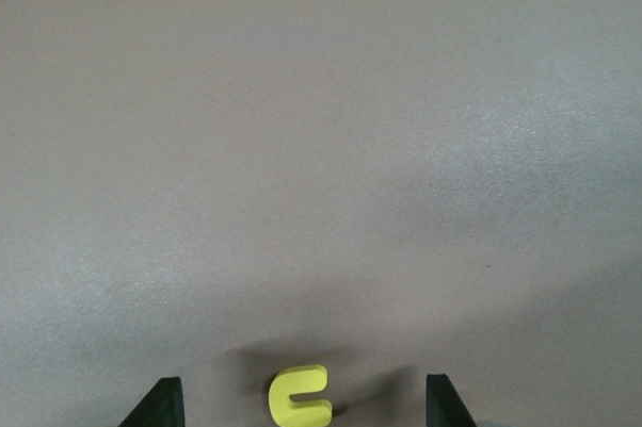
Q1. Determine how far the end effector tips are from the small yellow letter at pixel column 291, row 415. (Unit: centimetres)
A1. 1.6 centimetres.

